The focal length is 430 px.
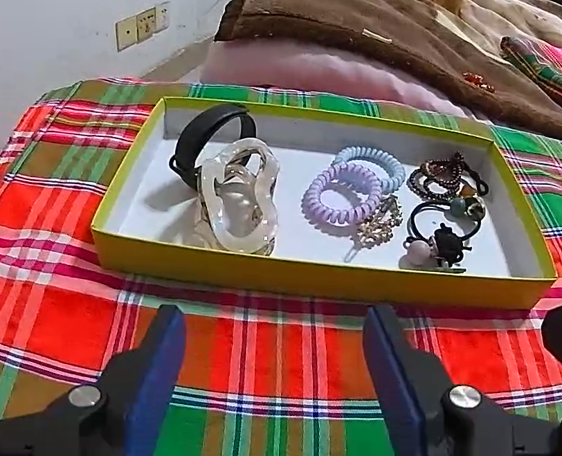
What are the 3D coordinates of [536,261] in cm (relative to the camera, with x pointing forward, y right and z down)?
(24.4, 16.8, 2.4)

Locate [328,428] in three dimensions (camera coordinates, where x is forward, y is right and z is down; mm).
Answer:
(186, 23, 96)

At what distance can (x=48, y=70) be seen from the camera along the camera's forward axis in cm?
89.1

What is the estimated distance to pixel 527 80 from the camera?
0.609 metres

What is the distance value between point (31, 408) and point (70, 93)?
0.986 feet

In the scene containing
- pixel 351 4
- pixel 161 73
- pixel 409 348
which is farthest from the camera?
pixel 161 73

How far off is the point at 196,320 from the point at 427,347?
12.6cm

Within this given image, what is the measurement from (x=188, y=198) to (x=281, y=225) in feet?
0.216

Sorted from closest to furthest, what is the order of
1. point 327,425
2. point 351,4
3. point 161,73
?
point 327,425, point 351,4, point 161,73

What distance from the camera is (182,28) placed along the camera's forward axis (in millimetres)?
1334

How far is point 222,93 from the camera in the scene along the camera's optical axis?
14.93 inches

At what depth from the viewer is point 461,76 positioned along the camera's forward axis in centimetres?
57.2

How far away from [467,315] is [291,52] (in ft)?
1.332

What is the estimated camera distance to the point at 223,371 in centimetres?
20.2

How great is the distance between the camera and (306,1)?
0.539m

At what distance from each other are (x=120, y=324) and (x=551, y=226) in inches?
12.80

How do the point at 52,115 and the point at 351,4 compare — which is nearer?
the point at 52,115

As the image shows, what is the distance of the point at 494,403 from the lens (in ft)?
0.243

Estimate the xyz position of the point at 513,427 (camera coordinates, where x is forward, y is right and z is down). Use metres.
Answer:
(0.067, 0.045, 0.039)

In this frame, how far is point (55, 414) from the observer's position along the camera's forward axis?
0.068 metres

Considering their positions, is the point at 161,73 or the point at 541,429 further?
the point at 161,73

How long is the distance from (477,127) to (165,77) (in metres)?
1.207

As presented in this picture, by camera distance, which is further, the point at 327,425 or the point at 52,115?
the point at 52,115
